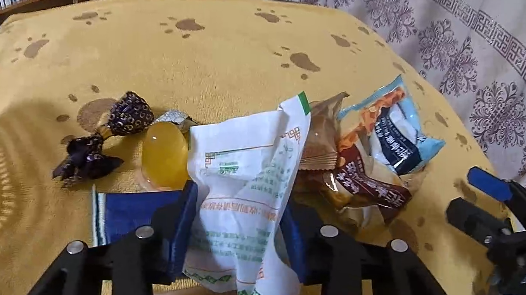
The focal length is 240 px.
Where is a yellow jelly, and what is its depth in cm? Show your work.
Pixel: (164, 156)
Endpoints: (140, 157), (187, 154)
Size in the image = √((187 − 140)² + (157 − 154)²) = 47 px
Physical size ≈ 2.9 cm
Depth = focal length × physical size ÷ size in the image = 240 × 2.9 ÷ 47 = 14.8 cm
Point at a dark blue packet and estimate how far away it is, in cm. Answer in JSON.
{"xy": [129, 215], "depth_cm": 12.1}
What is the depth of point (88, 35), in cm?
26.0
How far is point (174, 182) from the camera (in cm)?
14.6
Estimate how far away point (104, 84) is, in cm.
20.8
